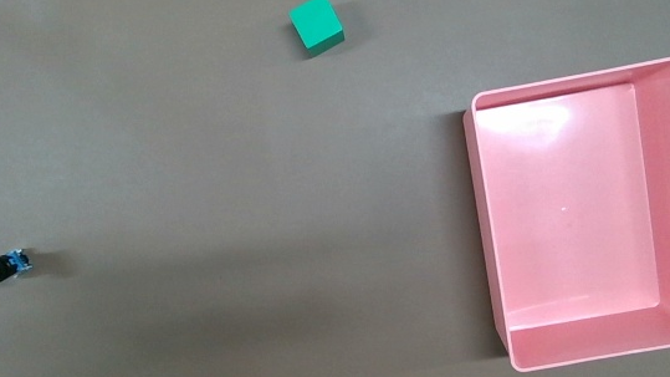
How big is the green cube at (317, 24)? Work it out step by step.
True span ≈ 5.8 cm
Opposite edges: (306, 3), (330, 48)
Span in pixels = √((330 − 306)² + (48 − 3)²) = 51 px
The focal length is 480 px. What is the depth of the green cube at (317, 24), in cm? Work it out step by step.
Depth = focal length × true span ÷ span in pixels = 480 × 5.8 ÷ 51 = 54.6 cm
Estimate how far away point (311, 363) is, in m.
0.661
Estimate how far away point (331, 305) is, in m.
0.652
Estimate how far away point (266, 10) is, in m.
0.612
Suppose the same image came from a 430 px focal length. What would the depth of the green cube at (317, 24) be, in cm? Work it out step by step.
Depth = focal length × true span ÷ span in pixels = 430 × 5.8 ÷ 51 = 48.9 cm
